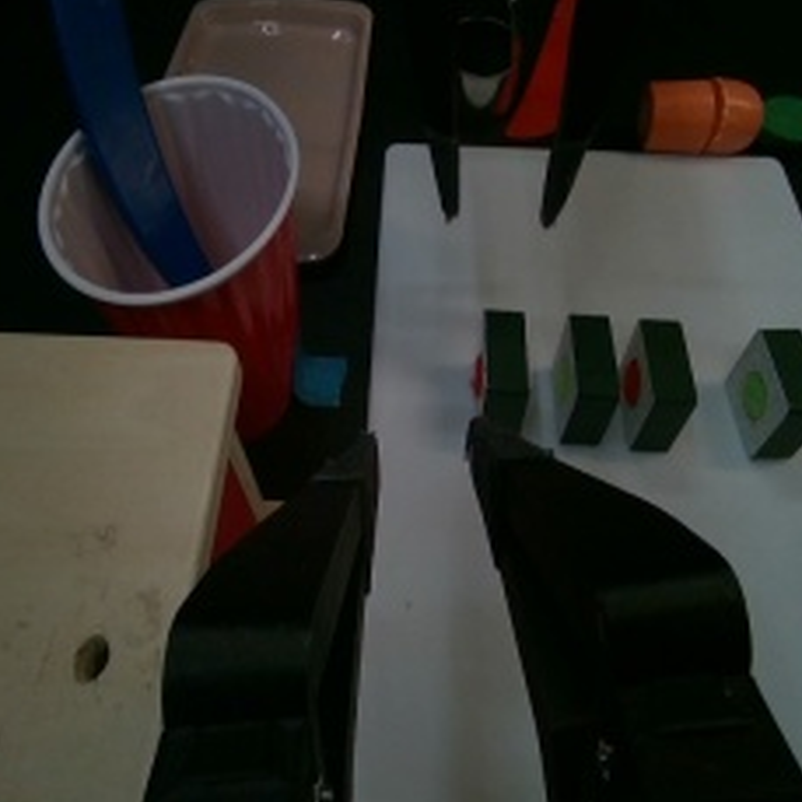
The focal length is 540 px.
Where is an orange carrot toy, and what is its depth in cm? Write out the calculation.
Pixel: (705, 113)
Edge pixels: (646, 117), (761, 117)
Size in the image = 761 − 646 = 115 px
Physical size ≈ 7.1 cm
Distance = focal length × physical size ÷ size in the image = 540 × 7.1 ÷ 115 = 33.3 cm
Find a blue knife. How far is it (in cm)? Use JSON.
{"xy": [99, 92], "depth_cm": 19.9}
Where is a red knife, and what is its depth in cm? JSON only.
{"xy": [555, 36], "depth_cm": 39.3}
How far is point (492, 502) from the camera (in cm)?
12.7
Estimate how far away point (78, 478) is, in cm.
14.7
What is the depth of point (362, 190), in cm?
33.0
